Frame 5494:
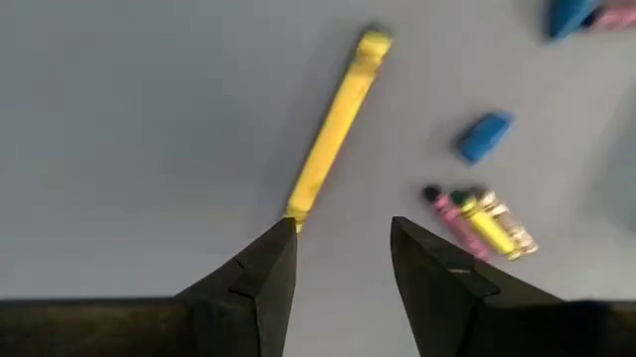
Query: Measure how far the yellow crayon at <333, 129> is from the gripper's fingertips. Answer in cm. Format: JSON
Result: {"value_cm": 3.5}
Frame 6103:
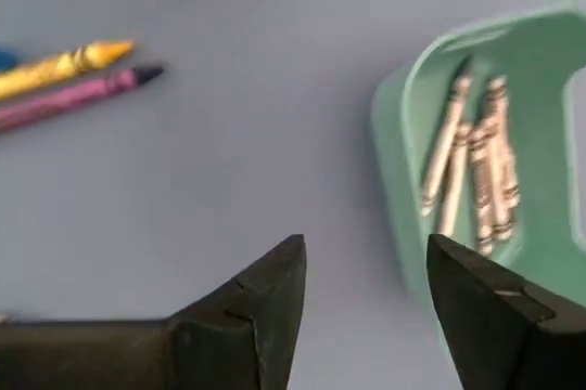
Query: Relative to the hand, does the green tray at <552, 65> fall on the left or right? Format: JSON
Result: {"value": "right"}
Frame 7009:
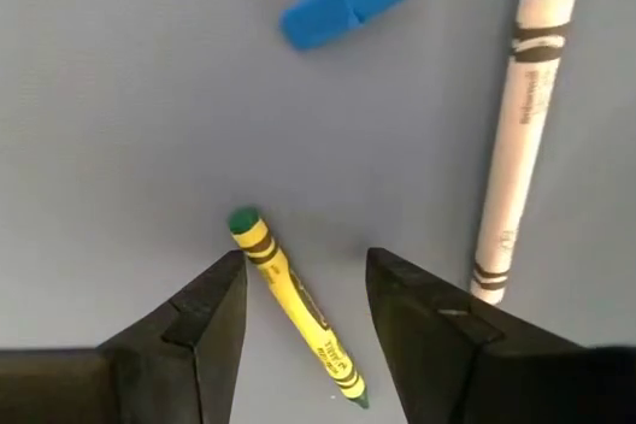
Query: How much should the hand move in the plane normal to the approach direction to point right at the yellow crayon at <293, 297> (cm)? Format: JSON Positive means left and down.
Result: {"left_cm": 0.3, "down_cm": 0.9}
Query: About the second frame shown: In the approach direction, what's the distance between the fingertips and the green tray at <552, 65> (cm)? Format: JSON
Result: {"value_cm": 8.9}
